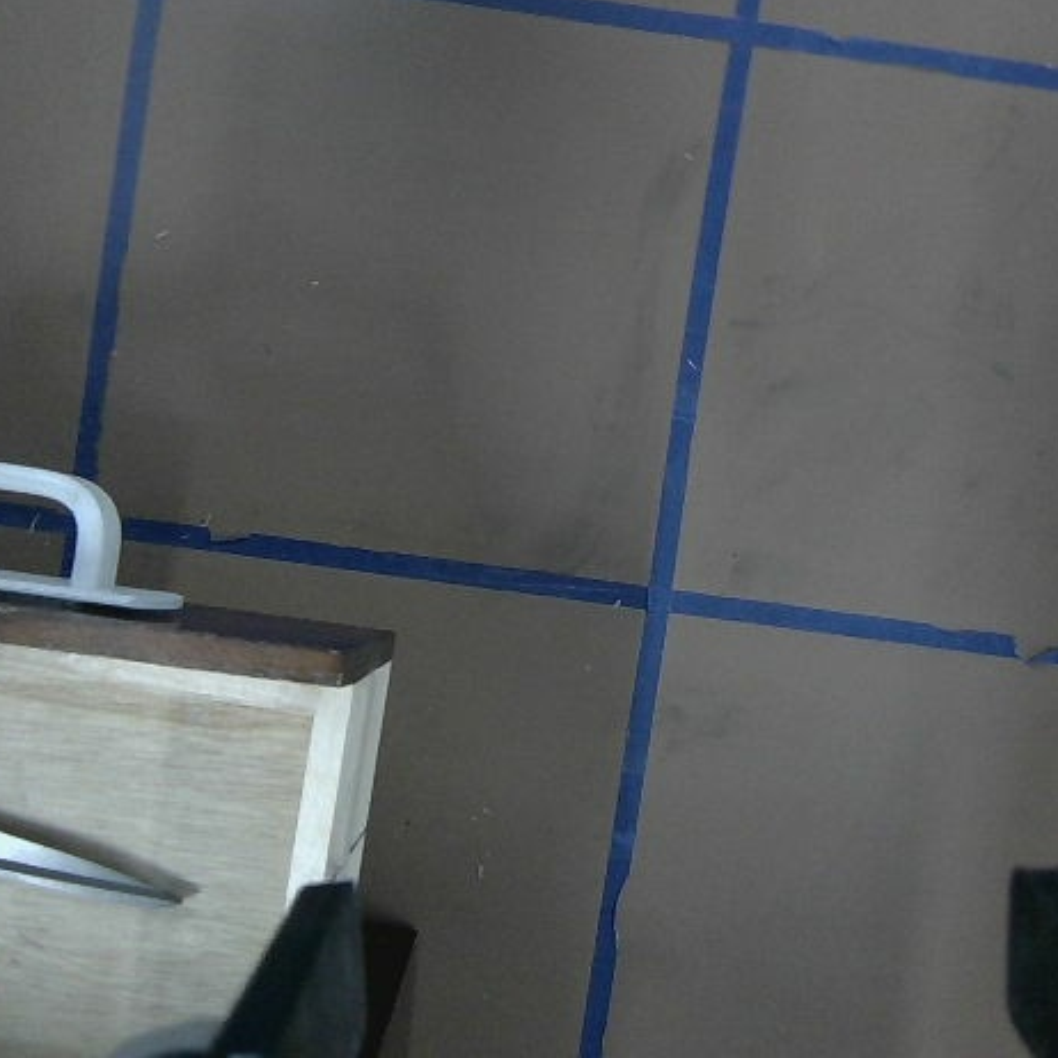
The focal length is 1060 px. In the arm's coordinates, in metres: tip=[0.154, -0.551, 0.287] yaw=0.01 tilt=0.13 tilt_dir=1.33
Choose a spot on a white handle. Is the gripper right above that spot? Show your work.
White handle: at (97, 520)
Spot straight below the gripper: (611, 667)
Offset right in the image ~ -0.145 m
Offset up in the image ~ 0.061 m
Image right, in the arm's axes = (cos(yaw), sin(yaw)) = (cos(0.01), sin(0.01)) = (1.000, 0.010)
Image up, in the arm's axes = (-sin(yaw), cos(yaw)) = (-0.010, 1.000)
Move = offset right * image right + offset up * image up = -0.145 * (1.000, 0.010) + 0.061 * (-0.010, 1.000) = (-0.146, 0.060) m
Goal = tip + move = (0.154, -0.551) + (-0.146, 0.060) = (0.008, -0.491) m
Distance to move = sqrt((-0.146)**2 + 0.060**2) = 0.158 m
Lined up (within 0.02 m)? 0.158 >= 0.02, so no
